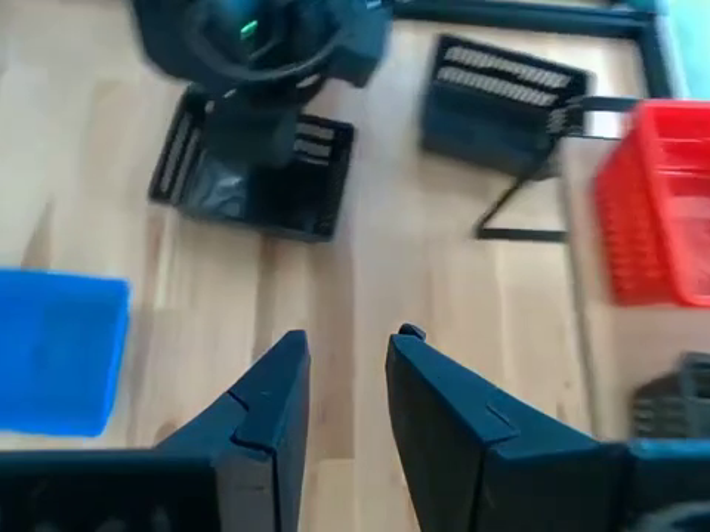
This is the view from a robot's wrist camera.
Determine how far the end effector tips are from the red basket seen at x=682, y=182. Answer in cm.
Answer:
31.6
How far do the fingertips need to slide left or right to match up with the blue basket seen at x=5, y=367 in cm? Count left as positive.
Answer:
24.4
Looking at the wrist camera feed, what's the up/down separation between the blue basket seen at x=5, y=367 and the gripper's pointing line in cm? Count down as positive.
Answer:
14.8
Give the depth of the blue basket seen at x=5, y=367 relative to the camera. Answer in cm.
Answer:
37.0
